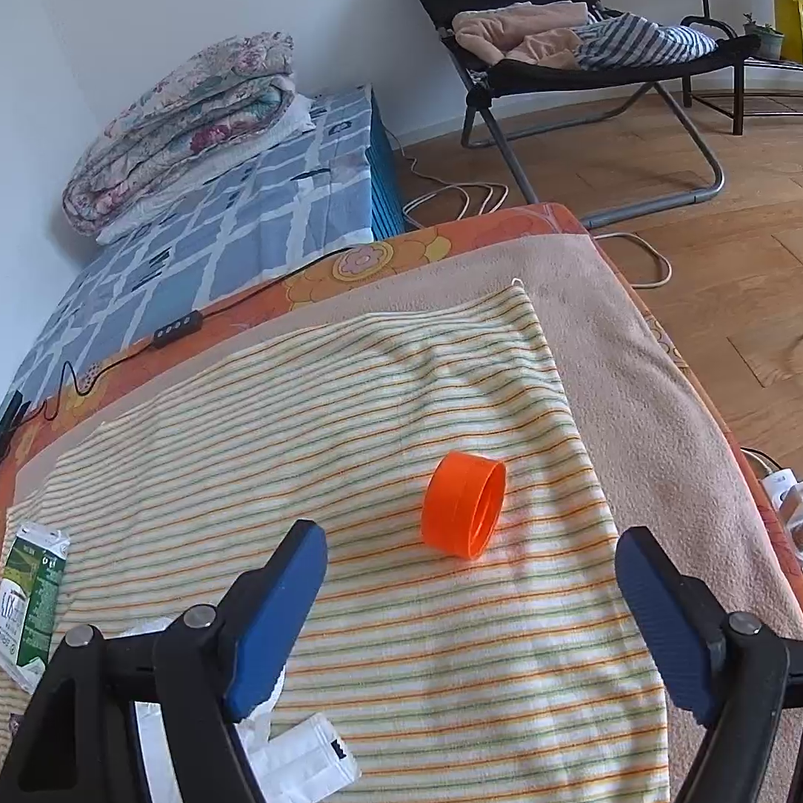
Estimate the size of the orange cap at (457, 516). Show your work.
Physical size ≈ 4.4 cm
Edges: (446, 551), (478, 456)
Size in the image = sqrt((478 - 446)^2 + (551 - 456)^2) = 100 px
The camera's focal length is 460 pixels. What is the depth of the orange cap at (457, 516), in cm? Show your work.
Depth = focal length * physical size / size in the image = 460 * 4.4 / 100 = 20.2 cm
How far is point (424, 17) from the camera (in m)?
1.116
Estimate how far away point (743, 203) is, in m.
0.854
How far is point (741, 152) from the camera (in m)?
1.002
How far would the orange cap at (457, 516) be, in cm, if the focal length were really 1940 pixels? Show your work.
Depth = focal length * physical size / size in the image = 1940 * 4.4 / 100 = 85.4 cm
